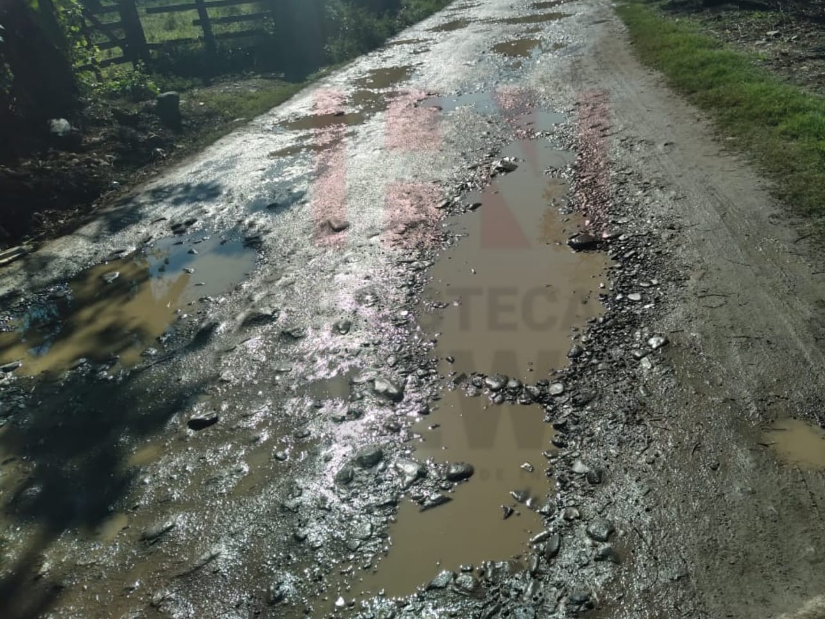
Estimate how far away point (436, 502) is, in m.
3.22
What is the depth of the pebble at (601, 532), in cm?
292.4
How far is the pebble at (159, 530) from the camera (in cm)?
325.2
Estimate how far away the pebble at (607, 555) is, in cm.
280.7
